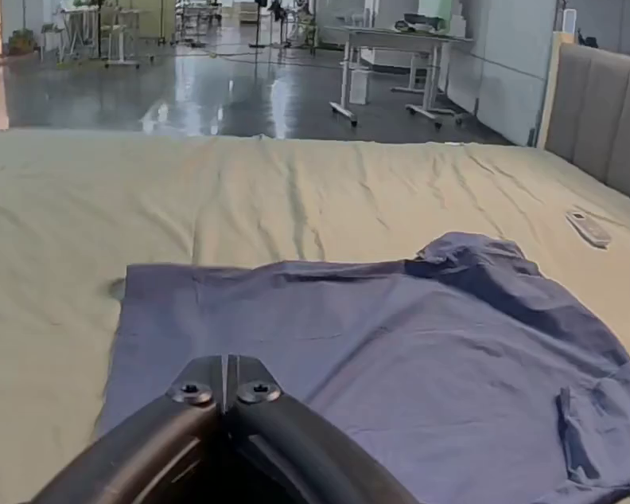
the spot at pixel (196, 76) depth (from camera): 4.83 m.
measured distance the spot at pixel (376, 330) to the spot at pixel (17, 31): 7.72 m.
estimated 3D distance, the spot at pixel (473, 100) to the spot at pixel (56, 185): 3.80 m.
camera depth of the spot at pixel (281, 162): 1.05 m.
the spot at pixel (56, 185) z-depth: 0.80 m.
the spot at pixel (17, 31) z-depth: 5.50 m.
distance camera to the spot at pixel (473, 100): 3.82 m.
